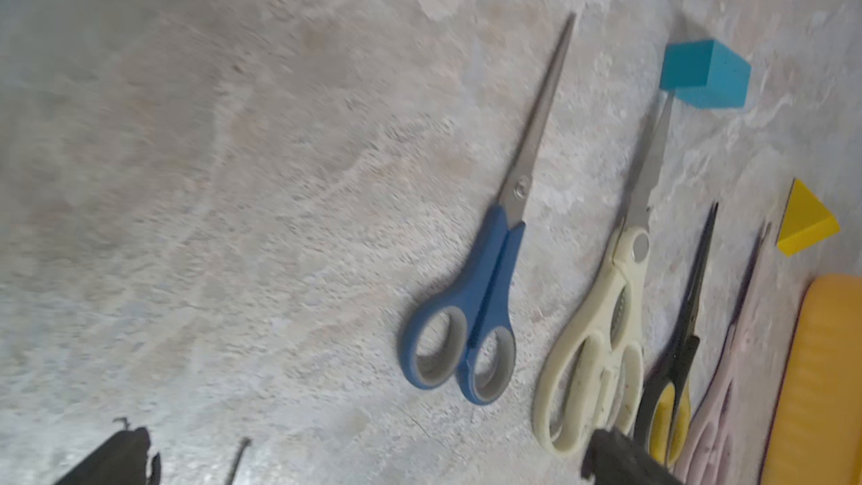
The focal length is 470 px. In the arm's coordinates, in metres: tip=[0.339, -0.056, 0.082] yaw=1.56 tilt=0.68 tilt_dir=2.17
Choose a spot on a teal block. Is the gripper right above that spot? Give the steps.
Teal block: at (705, 72)
Going straight down, the gripper lands at: (253, 325)
Error right in the image ≈ 0.240 m
Error up in the image ≈ 0.088 m
Image right, in the arm's axes = (cos(yaw), sin(yaw)) = (cos(1.56), sin(1.56)) = (0.011, 1.000)
Image up, in the arm's axes = (-sin(yaw), cos(yaw)) = (-1.000, 0.011)
Move = error right · image right + error up · image up = 0.240 · (0.011, 1.000) + 0.088 · (-1.000, 0.011) = (-0.085, 0.241) m
Goal = tip + move = (0.339, -0.056) + (-0.085, 0.241) = (0.254, 0.185) m
Distance to move = √((-0.085)² + 0.241²) = 0.256 m
Lined up (within 0.02 m)? 0.256 ≥ 0.02, so no
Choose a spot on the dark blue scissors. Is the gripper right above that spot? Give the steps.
Dark blue scissors: at (471, 303)
Going straight down, the gripper lands at: (253, 325)
Error right in the image ≈ 0.090 m
Error up in the image ≈ -0.007 m (measured parallel to the ground, though from here the point appears above the landing spot)
Image right, in the arm's axes = (cos(yaw), sin(yaw)) = (cos(1.56), sin(1.56)) = (0.011, 1.000)
Image up, in the arm's axes = (-sin(yaw), cos(yaw)) = (-1.000, 0.011)
Move = error right · image right + error up · image up = 0.090 · (0.011, 1.000) + (-0.007) · (-1.000, 0.011) = (0.008, 0.090) m
Goal = tip + move = (0.339, -0.056) + (0.008, 0.090) = (0.347, 0.034) m
Distance to move = √(0.008² + 0.090²) = 0.090 m
Lined up (within 0.02 m)? 0.090 ≥ 0.02, so no
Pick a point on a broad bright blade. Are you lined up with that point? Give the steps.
Broad bright blade: at (649, 174)
Going straight down, the gripper lands at: (253, 325)
Error right in the image ≈ 0.224 m
Error up in the image ≈ 0.036 m
Image right, in the arm's axes = (cos(yaw), sin(yaw)) = (cos(1.56), sin(1.56)) = (0.011, 1.000)
Image up, in the arm's axes = (-sin(yaw), cos(yaw)) = (-1.000, 0.011)
Move = error right · image right + error up · image up = 0.224 · (0.011, 1.000) + 0.036 · (-1.000, 0.011) = (-0.034, 0.224) m
Goal = tip + move = (0.339, -0.056) + (-0.034, 0.224) = (0.305, 0.168) m
Distance to move = √((-0.034)² + 0.224²) = 0.227 m
Lined up (within 0.02 m)? 0.227 ≥ 0.02, so no
